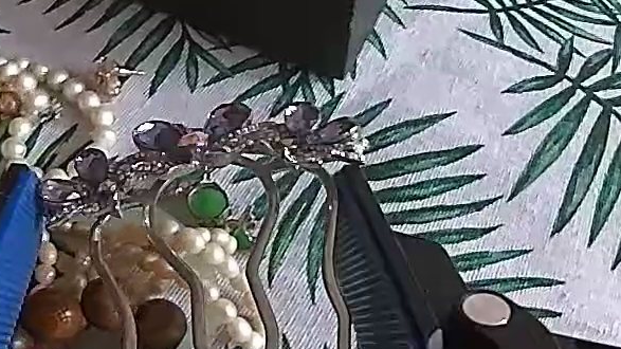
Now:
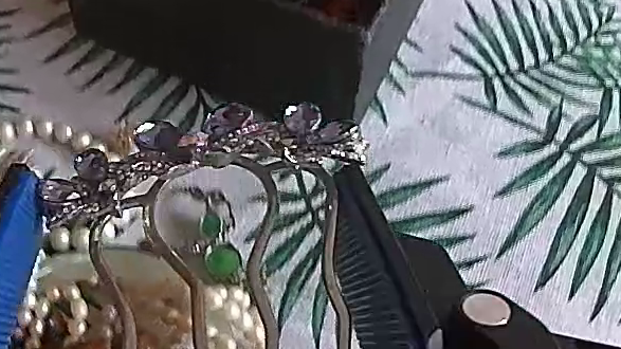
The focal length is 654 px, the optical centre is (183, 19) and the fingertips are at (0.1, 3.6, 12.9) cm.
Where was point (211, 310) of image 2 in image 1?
[193, 256]
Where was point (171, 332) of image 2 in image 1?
[149, 280]
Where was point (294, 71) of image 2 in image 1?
out of view
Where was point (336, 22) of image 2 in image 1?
out of view
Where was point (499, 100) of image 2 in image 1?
[506, 35]
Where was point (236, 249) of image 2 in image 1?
[223, 191]
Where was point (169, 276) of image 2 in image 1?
[151, 229]
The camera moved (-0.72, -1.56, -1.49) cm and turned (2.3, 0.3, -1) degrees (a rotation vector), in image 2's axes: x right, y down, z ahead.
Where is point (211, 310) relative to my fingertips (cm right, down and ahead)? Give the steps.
Same point in image 1: (193, 256)
Lens distortion: too large to triangulate
Depth ≈ 17.0 cm
Right of the camera ≈ 0.8 cm
Down from the camera ≈ 8.2 cm
Offset = (right, down, depth) − fingertips = (0.8, 8.2, 17.0) − (0.1, 3.6, 12.9) = (0.7, 4.6, 4.1) cm
Between the fingers? no
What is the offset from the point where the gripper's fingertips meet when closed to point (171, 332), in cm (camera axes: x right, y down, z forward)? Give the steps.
Same point in image 1: (149, 280)
Lens distortion: large, but it mostly cancels out here
With the camera's turn undone = (149, 280) rotated by (-2.3, -0.3, 1) degrees = (140, 310)
Shift in x = 140 − 171 = -31 px
Pixels from centre = 140 − 183 = -43 px
Depth = (focal length × move right − pixels from centre × move ahead) / shift = (654 × (-0.72) − (-43) × (-1.49)) / (-31) = (-470.88 − 64.07) / (-31) = -534.95 / (-31) = 17.3 cm
Right of the camera ≈ -0.3 cm
Down from the camera ≈ 9.0 cm
Offset = (right, down, depth) − fingertips = (-0.3, 9.0, 17.3) − (0.1, 3.6, 12.9) = (-0.4, 5.4, 4.4) cm
Between the fingers? no
